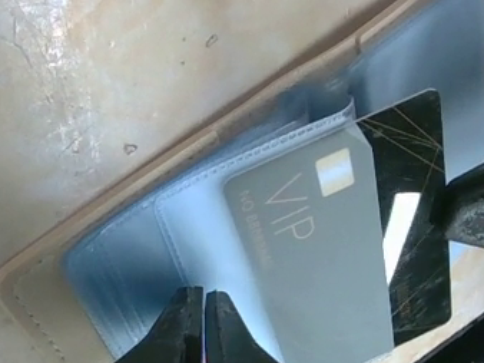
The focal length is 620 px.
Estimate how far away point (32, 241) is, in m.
0.13
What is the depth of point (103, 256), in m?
0.14
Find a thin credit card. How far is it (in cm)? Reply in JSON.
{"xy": [304, 197], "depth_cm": 14.9}
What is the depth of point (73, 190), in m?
0.13
